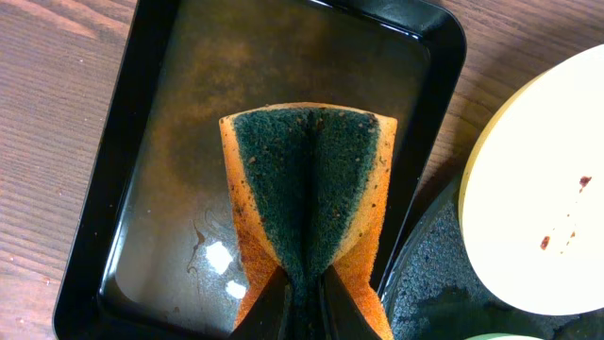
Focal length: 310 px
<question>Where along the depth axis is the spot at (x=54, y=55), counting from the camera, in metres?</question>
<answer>0.206 metres</answer>
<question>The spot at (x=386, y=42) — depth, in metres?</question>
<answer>0.209 metres</answer>
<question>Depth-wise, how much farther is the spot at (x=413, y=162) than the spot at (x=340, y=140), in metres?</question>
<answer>0.115 metres</answer>
